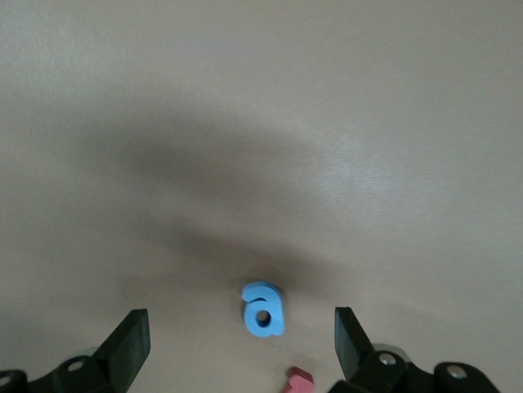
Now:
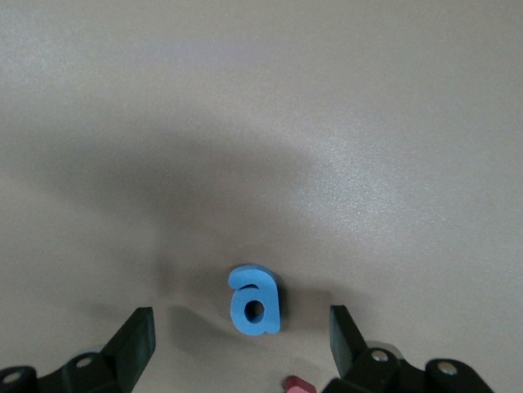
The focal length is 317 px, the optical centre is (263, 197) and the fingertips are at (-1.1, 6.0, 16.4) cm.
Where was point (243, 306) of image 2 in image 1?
[254, 314]
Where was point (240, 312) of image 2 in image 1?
[252, 319]
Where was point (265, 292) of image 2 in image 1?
[271, 303]
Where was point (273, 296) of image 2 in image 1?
[278, 307]
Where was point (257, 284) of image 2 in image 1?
[265, 297]
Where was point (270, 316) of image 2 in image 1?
[275, 322]
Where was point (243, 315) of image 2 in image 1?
[254, 322]
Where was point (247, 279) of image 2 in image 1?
[256, 294]
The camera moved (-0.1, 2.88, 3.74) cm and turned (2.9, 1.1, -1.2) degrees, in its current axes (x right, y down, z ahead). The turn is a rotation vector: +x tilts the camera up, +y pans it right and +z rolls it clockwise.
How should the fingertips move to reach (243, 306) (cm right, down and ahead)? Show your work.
Same point in image 1: (254, 314)
Lens distortion: small
Corrected for the turn = (254, 314) rotated by (-2.9, -1.1, 1.2) degrees = (245, 332)
Parallax in y = 332 - 306 = 26 px
Pixels from centre = 332 - 197 = 135 px
Depth = (focal length * move down - pixels from centre * move ahead) / parallax = (317 * 2.88 - 135 * 3.74) / 26 = (912.96 - 504.9) / 26 = 408.06 / 26 = 15.7 cm
Right of the camera = (x - centre x) * depth / focal length = (243 - 263) * 15.7 / 317 = -1.0 cm
Down from the camera = (y - centre y) * depth / focal length = (306 - 197) * 15.7 / 317 = 5.4 cm
Offset = (right, down, depth) - fingertips = (-1.0, 5.4, 15.7) - (-1.1, 6.0, 16.4) = (0.1, -0.6, -0.7) cm
Would the fingertips close on that exact spot? yes
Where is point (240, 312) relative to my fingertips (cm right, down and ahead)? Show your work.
Same point in image 1: (252, 319)
Lens distortion: small
Corrected for the turn = (252, 319) rotated by (-2.9, -1.1, 1.2) degrees = (243, 338)
Parallax in y = 338 - 312 = 26 px
Pixels from centre = 338 - 197 = 141 px
Depth = (focal length * move down - pixels from centre * move ahead) / parallax = (317 * 2.88 - 141 * 3.74) / 26 = (912.96 - 527.34) / 26 = 385.62 / 26 = 14.8 cm
Right of the camera = (x - centre x) * depth / focal length = (240 - 263) * 14.8 / 317 = -1.1 cm
Down from the camera = (y - centre y) * depth / focal length = (312 - 197) * 14.8 / 317 = 5.4 cm
Offset = (right, down, depth) - fingertips = (-1.1, 5.4, 14.8) - (-1.1, 6.0, 16.4) = (0.0, -0.6, -1.6) cm
Would the fingertips close on that exact spot? yes
